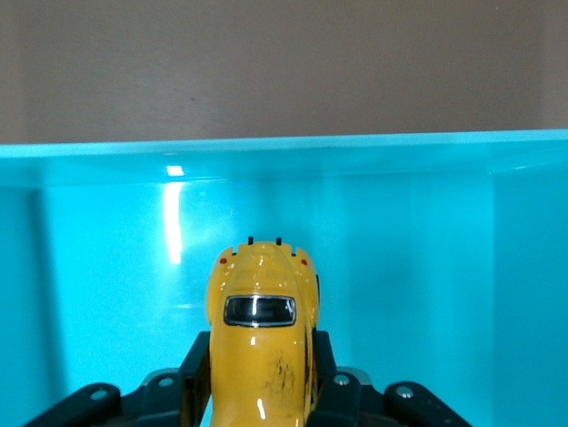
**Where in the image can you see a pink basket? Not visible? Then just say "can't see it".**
can't see it

